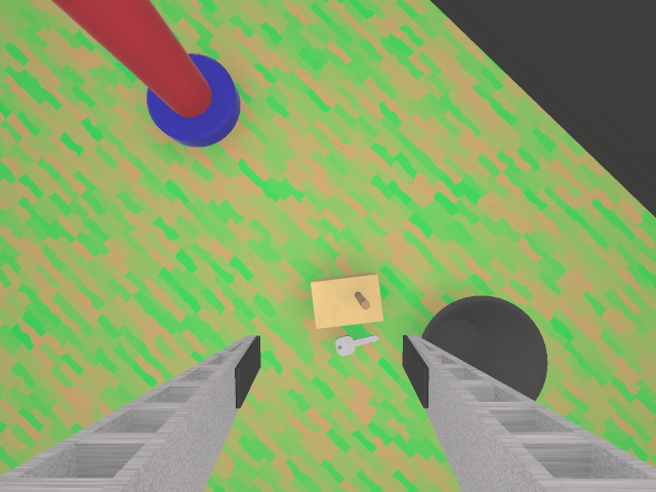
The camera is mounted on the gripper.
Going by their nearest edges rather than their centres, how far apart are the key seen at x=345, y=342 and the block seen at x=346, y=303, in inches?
0.7
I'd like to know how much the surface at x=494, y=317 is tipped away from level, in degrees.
62
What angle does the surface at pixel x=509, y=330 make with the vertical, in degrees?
28
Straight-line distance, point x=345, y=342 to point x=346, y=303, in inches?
2.2
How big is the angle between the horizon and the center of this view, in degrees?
88
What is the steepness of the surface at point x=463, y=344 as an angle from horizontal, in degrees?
0
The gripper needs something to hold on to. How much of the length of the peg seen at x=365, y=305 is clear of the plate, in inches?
2.2
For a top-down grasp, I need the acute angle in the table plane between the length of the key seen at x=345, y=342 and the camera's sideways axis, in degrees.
13
